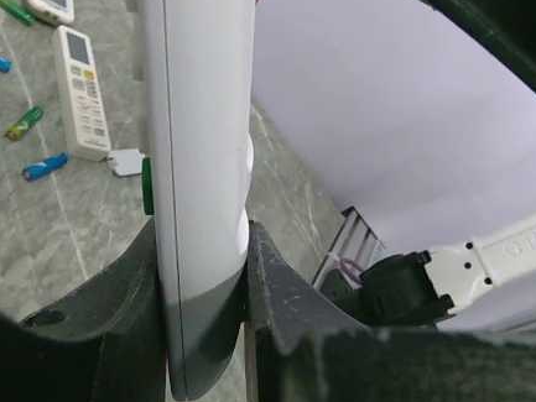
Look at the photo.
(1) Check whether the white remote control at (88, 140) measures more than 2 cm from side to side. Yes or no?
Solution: yes
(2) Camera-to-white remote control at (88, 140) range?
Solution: about 42.9 cm
